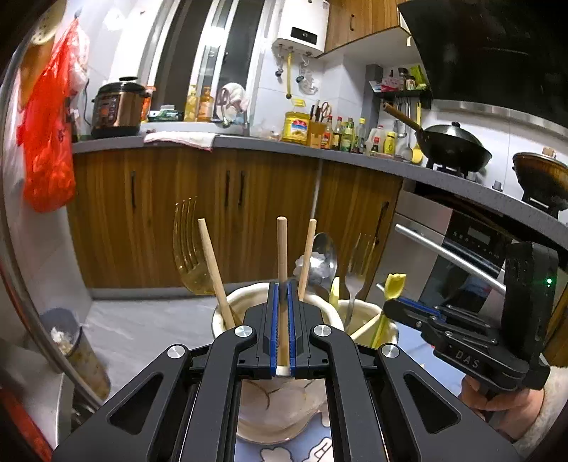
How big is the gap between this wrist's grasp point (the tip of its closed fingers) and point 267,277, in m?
1.057

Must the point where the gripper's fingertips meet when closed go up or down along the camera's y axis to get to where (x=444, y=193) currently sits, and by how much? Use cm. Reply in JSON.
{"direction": "up", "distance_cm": 16.7}

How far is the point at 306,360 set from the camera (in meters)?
0.069

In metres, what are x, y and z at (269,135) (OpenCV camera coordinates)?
(-0.091, -0.608, 1.238)

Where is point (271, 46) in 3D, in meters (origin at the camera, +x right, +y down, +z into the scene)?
(-0.089, -1.310, 1.099)

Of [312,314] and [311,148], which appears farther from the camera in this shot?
[311,148]

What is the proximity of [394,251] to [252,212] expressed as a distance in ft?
2.033

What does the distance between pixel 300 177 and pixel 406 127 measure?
75.3cm

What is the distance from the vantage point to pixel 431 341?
12.0 cm

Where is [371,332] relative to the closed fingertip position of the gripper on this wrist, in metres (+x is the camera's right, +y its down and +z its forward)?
(0.085, 0.061, 0.058)

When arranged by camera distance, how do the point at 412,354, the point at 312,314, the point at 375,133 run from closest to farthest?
the point at 312,314, the point at 412,354, the point at 375,133

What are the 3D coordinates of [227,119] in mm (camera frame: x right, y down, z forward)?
(-307, -615, 1025)

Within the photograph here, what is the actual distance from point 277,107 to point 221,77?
495 millimetres

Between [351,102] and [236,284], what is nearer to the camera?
[236,284]

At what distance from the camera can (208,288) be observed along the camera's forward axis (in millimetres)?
127

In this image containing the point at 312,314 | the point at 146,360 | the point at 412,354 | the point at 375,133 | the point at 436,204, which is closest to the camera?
the point at 312,314

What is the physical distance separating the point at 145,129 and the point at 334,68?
129.9cm

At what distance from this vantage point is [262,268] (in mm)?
1125

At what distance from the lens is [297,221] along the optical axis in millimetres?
1092

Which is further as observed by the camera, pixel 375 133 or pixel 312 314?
pixel 375 133

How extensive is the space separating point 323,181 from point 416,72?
0.892 metres

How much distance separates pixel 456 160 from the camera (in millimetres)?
610

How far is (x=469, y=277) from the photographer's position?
0.400 m

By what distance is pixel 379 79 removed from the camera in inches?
44.99

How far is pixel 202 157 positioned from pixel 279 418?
0.867 m

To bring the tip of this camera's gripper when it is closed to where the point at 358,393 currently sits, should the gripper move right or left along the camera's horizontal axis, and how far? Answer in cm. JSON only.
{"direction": "right", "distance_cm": 2.1}

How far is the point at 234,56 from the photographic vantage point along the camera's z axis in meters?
1.198
